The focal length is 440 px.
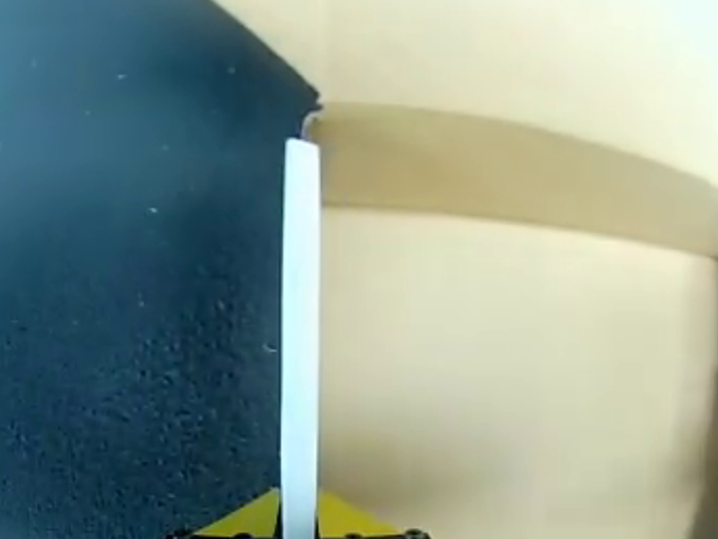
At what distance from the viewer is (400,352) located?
0.360ft

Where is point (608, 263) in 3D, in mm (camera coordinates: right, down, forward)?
(77, -5, 120)

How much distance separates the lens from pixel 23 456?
9.2 centimetres

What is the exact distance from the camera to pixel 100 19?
0.109 meters

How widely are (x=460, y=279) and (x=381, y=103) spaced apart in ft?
0.175

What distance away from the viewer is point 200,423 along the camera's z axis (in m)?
0.102

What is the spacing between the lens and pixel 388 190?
11.2cm

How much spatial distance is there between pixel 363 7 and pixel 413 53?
0.022 meters

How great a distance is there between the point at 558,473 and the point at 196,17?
0.578ft

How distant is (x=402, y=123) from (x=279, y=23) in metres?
0.048

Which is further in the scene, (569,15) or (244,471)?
(569,15)

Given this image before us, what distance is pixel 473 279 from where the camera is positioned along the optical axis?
4.45 inches

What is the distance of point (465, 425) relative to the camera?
0.110 metres

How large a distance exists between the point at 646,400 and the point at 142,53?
0.192m

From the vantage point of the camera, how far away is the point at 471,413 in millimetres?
110

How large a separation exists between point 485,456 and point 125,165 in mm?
127

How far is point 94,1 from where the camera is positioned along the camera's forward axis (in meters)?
0.109

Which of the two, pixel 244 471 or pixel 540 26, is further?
pixel 540 26

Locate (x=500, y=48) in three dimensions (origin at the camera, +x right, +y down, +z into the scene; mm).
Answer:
(48, -73, 126)

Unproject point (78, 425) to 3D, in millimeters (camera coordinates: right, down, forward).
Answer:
(-76, 41, 96)

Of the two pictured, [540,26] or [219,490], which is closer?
[219,490]
